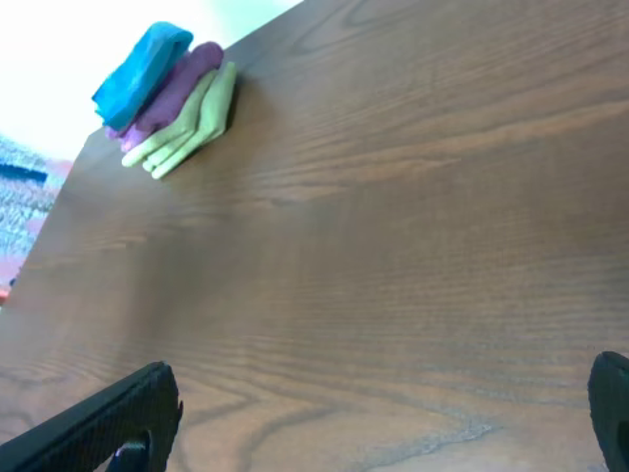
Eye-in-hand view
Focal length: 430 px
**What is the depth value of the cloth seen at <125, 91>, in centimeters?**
approximately 53.3 centimeters

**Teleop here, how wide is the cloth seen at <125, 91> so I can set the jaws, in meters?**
approximately 0.050 meters

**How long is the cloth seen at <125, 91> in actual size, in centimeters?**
approximately 15.3 centimeters

